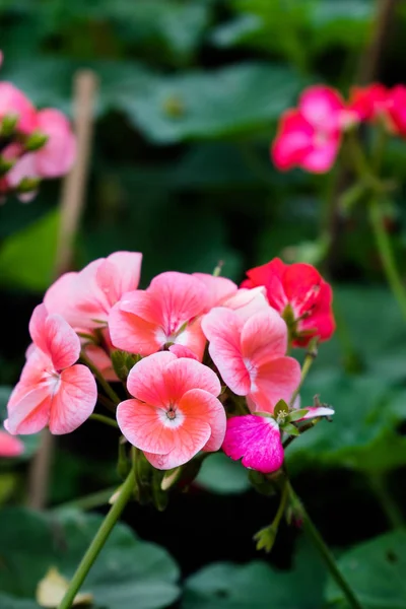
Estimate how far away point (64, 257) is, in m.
1.389
